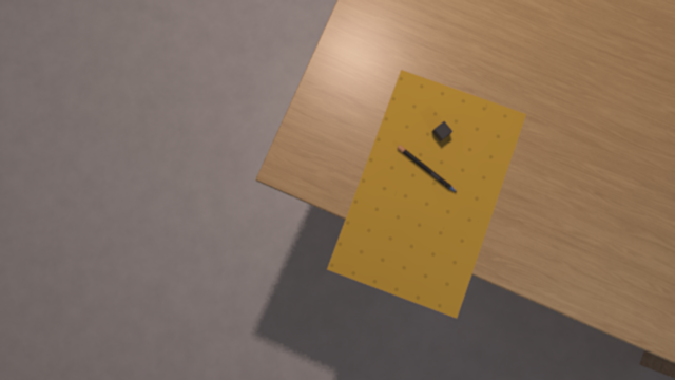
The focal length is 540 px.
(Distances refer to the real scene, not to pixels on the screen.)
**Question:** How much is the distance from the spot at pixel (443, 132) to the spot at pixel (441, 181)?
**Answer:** 10 cm

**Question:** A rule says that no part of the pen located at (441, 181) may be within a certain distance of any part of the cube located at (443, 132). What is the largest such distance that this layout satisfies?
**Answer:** 6 cm

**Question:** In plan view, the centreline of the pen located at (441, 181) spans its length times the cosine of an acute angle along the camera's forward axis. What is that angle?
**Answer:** 46 deg

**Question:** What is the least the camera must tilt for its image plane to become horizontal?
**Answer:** 6 deg

